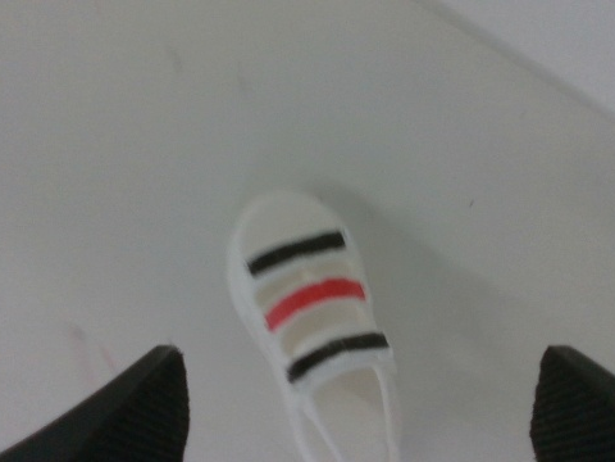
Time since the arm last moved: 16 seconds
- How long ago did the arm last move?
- 16 seconds ago
- Moving forward 4 cm along where it's aimed, does the hand stay short of the shoe at <311, 315>?
- Yes.
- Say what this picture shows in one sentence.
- A white shoe with two black stripes and a red one lies on a pale surface, with the dark tips of a gripper at the lower left and right.
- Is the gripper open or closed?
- The gripper is open.
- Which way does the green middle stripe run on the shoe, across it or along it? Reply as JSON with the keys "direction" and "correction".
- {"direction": "across", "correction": "The middle stripe is red, not green."}
